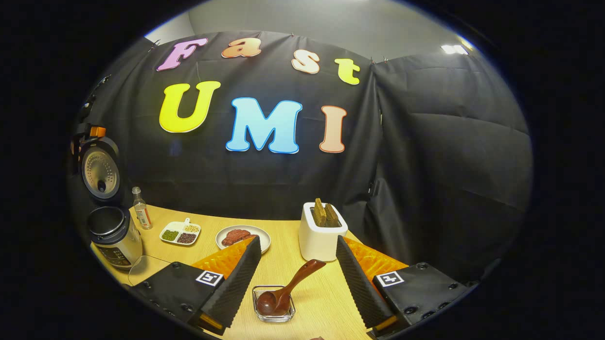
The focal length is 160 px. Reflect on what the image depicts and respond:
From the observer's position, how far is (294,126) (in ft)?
2.480

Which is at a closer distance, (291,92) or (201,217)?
(201,217)

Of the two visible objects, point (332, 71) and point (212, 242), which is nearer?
point (212, 242)

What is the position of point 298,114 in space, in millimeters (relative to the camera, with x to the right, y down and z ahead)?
(-20, -325, 758)

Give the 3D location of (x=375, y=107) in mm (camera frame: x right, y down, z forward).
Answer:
(488, -474, 884)

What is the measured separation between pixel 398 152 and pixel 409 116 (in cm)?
25.8

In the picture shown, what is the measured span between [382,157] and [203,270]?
102.6cm

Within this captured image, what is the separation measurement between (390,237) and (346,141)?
27.45 inches

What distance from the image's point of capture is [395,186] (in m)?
0.811

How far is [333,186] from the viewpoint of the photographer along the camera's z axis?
867 millimetres

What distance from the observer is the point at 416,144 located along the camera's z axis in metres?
0.685

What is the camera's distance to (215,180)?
0.675 metres

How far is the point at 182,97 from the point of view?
536mm

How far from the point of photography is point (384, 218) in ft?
2.637

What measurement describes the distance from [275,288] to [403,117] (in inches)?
42.48

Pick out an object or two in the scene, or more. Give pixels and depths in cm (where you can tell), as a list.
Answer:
- white holder (322, 238): 39.6 cm
- small bottle (141, 209)
- clear glass bowl (146, 268)
- wooden table (323, 307)
- small square glass dish (283, 318)
- dark wooden spoon (292, 285): 20.9 cm

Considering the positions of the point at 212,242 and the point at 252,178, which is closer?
the point at 212,242

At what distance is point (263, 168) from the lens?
0.737 metres
